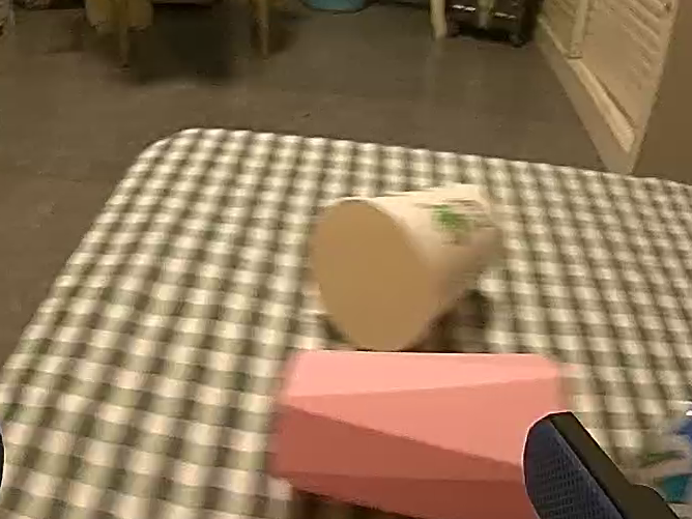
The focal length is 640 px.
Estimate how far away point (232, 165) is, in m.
0.427
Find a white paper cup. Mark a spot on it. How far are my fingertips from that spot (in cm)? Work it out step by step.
Where the fingertips would meet: pixel (260, 400), depth ~ 13.1 cm
White paper cup: pixel (397, 261), depth ~ 26.3 cm
Ahead = object depth - fingertip depth = 26.3 - 13.1 = 13.2 cm
Right of the fingertips ~ 5.7 cm
Down from the fingertips ~ -2.3 cm
Straight-line distance = sqrt(ahead**2 + right**2 + down**2) = sqrt(13.2**2 + 5.7**2 + (-2.3)**2) = 14.6 cm
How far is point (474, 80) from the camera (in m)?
1.974
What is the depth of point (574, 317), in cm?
30.8
